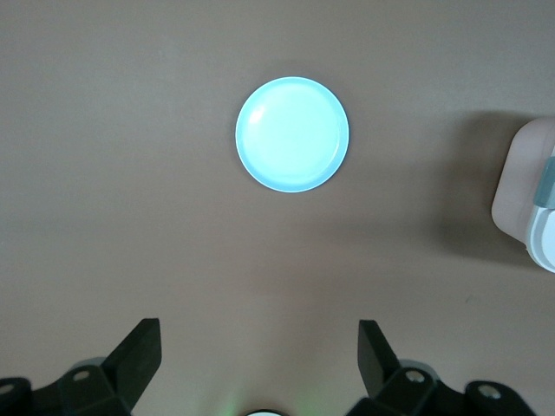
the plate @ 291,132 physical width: 18 centimetres.
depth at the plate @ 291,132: 56 centimetres.
